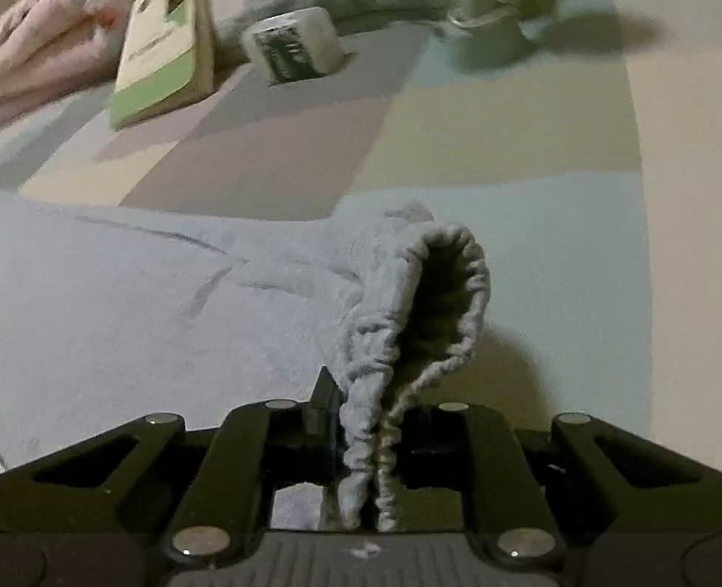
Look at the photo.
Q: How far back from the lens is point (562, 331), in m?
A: 0.202 m
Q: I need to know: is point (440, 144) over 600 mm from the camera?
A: no
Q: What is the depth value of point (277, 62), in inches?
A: 19.7 in
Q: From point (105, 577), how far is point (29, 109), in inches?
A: 57.4 in
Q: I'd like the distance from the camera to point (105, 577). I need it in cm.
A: 5.0 cm
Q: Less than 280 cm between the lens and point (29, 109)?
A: yes
